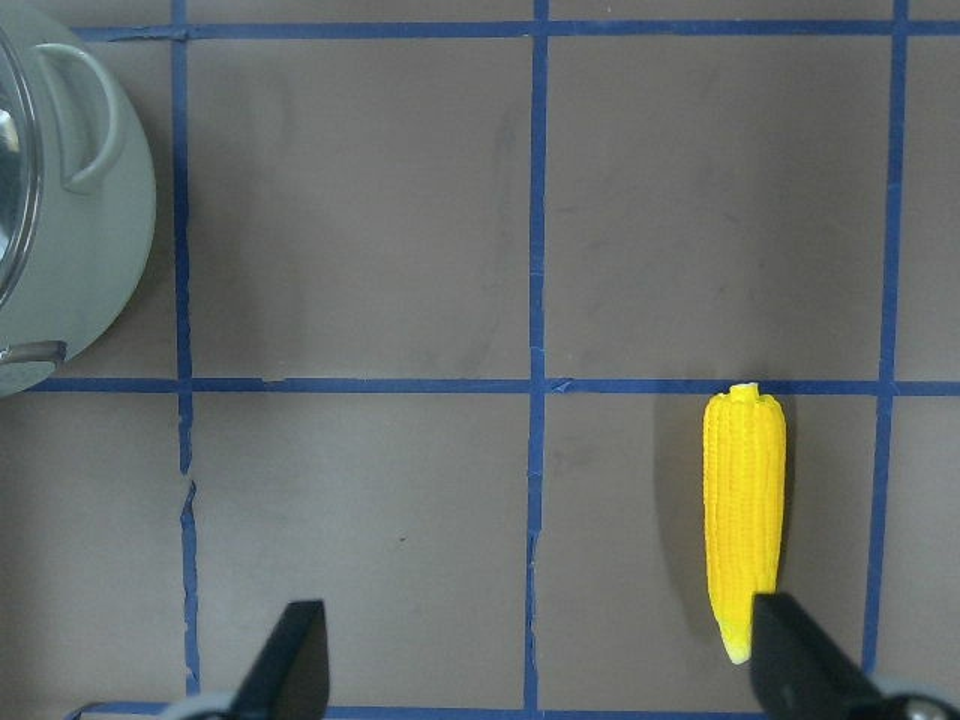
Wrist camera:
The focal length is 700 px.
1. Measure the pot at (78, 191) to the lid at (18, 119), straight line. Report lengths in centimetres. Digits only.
4.1
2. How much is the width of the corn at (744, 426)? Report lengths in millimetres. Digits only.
47
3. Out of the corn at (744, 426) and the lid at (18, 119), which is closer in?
lid
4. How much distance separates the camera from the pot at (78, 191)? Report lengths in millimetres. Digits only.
358
